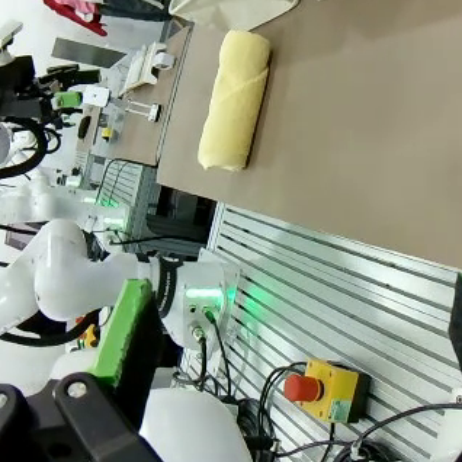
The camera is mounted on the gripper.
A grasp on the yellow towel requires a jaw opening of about 71 millimetres.
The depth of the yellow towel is 787 millimetres.
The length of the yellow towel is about 215 millimetres.
